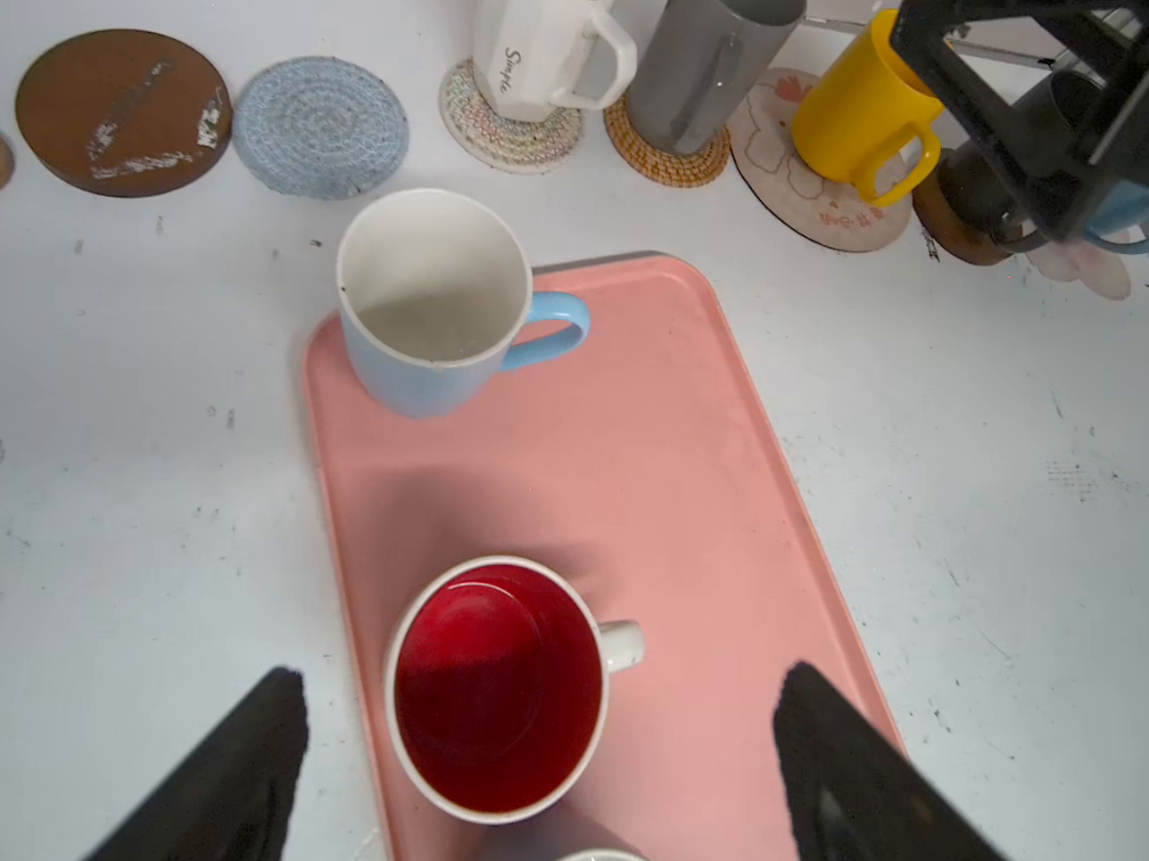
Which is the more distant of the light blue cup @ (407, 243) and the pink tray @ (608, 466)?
the pink tray

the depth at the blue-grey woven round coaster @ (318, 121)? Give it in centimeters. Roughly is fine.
39 centimeters

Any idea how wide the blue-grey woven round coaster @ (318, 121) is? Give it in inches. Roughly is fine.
4 inches

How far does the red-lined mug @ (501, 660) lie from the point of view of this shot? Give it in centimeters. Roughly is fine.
30 centimeters

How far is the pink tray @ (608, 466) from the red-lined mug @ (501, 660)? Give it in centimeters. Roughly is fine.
12 centimeters

